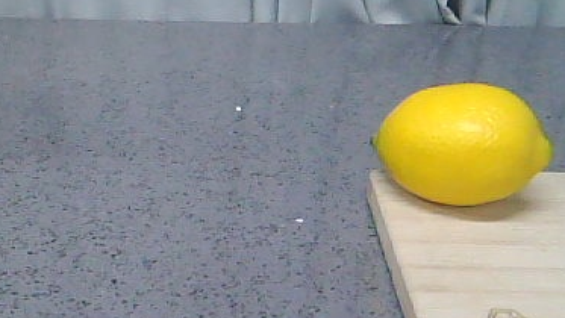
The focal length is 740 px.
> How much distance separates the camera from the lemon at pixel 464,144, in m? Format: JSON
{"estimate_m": 0.381}
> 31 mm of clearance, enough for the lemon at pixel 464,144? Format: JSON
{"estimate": false}
